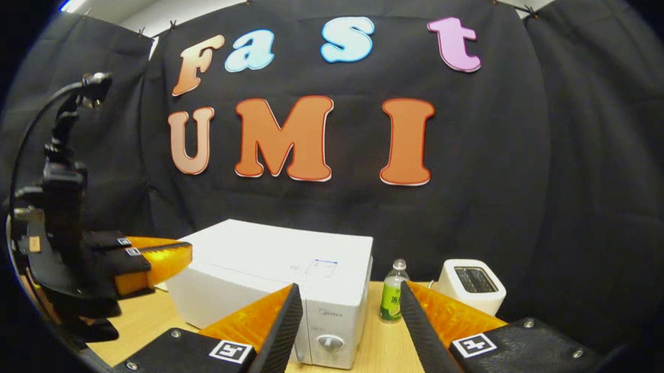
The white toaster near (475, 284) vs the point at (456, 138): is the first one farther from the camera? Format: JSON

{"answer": false}

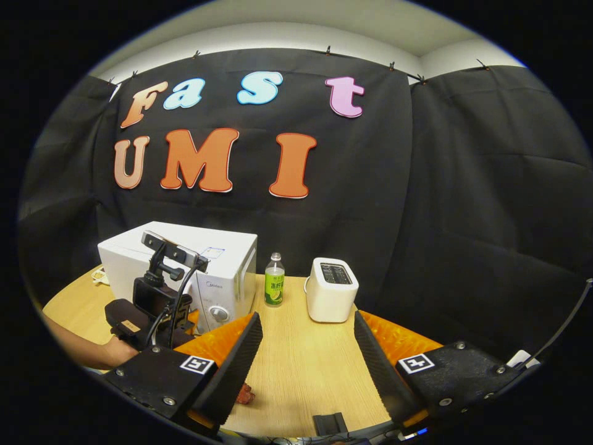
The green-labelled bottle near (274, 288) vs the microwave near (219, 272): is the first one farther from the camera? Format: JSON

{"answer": true}

